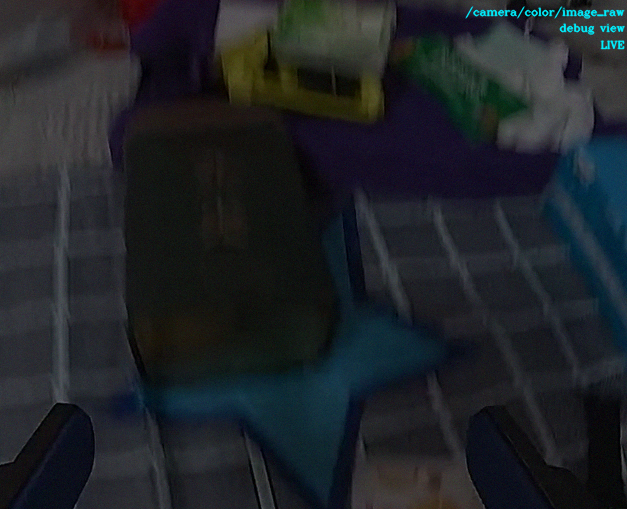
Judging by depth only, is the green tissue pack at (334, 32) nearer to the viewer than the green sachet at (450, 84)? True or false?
true
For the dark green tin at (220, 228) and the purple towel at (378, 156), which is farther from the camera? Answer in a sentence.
That would be the purple towel.
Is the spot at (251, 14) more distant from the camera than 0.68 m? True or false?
false
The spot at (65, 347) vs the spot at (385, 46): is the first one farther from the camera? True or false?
false
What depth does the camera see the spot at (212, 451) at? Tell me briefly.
Roughly 0.210 m from the viewpoint.
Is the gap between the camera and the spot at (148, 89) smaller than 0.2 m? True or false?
false
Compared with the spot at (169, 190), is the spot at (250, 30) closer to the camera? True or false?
false
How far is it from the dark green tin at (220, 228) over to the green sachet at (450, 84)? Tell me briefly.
0.243 m
